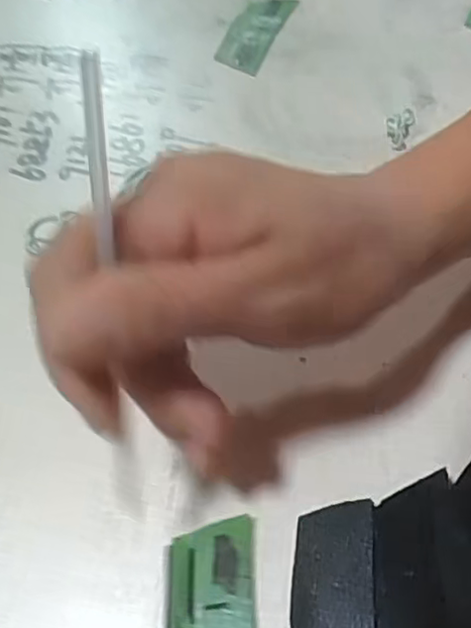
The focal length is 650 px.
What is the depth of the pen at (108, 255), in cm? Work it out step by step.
Opposite edges: (87, 50), (131, 513)
Real size across the line of sight: about 12.1 cm
Apparent size = sqrt((131 - 87)^2 + (513 - 50)^2) = 465 px
Depth = focal length * real size / apparent size = 650 * 12.1 / 465 = 16.9 cm
